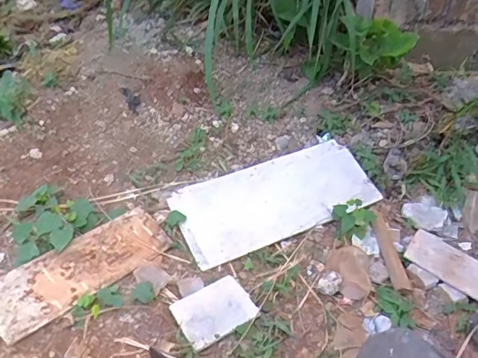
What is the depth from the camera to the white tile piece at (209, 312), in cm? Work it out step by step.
Opposite edges: (182, 331), (246, 291)
Real size across the view ≈ 16.2 cm
Size in pixels = sqrt((246 - 182)^2 + (331 - 291)^2) = 75 px
Focal length ≈ 460 px
Distance from the camera = focal length * real size / size in pixels = 460 * 16.2 / 75 = 99.4 cm
